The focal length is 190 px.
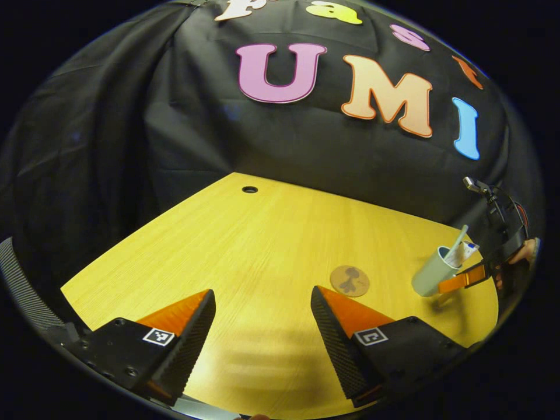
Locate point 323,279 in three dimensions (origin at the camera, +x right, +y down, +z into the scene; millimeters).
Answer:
(78, 136, 300)

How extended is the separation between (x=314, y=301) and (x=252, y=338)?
5.09 inches

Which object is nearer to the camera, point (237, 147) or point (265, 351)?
point (265, 351)

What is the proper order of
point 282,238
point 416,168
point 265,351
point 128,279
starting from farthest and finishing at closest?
1. point 416,168
2. point 282,238
3. point 128,279
4. point 265,351

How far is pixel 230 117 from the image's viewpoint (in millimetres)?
564

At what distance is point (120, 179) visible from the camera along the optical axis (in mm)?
500

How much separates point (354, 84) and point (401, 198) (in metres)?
0.472

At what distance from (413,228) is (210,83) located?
892 millimetres

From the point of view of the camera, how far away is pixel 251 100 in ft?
1.709

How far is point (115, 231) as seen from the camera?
1.708 feet

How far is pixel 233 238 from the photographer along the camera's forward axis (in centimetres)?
36.8

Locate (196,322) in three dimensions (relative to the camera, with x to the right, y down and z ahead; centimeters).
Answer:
(-4.8, 7.6, 8.4)

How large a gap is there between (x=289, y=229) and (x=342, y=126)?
40.8cm

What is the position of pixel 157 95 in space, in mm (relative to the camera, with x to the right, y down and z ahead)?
(-441, -498, 457)

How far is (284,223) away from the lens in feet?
1.459

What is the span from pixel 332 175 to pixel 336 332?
598mm

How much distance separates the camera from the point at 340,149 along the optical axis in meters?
0.563

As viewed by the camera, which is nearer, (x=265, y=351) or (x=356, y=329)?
(x=356, y=329)

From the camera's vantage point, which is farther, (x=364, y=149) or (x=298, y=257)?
(x=364, y=149)

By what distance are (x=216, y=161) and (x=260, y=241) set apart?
433mm

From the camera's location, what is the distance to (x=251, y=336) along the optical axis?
188 mm

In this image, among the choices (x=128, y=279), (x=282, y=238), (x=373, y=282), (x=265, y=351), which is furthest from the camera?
(x=282, y=238)

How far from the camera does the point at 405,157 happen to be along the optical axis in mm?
512
